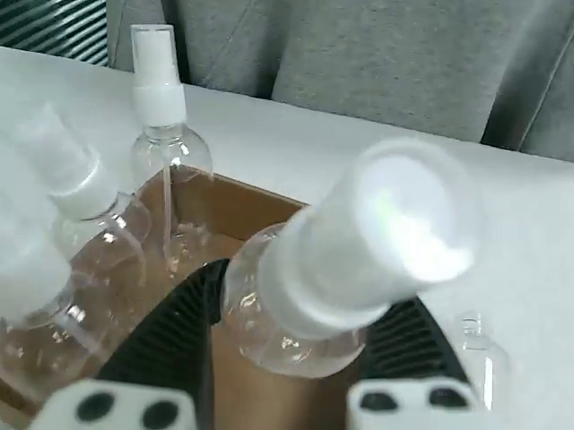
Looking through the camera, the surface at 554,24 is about 32.8 centimeters away.
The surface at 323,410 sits 23.1 centimeters from the camera.
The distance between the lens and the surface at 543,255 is 31.5 centimeters.
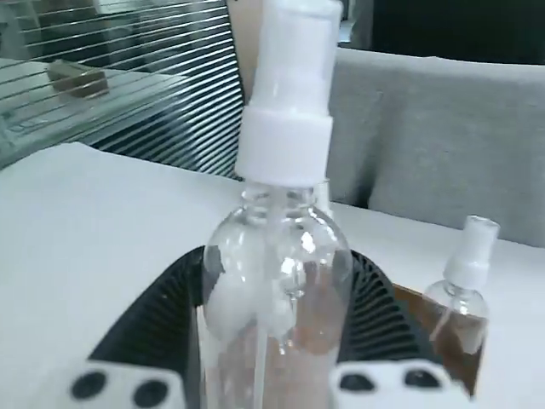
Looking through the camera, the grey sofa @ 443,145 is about 44.0 centimeters away.
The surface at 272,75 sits 9.7 centimeters from the camera.
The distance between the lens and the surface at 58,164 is 69.1 centimeters.
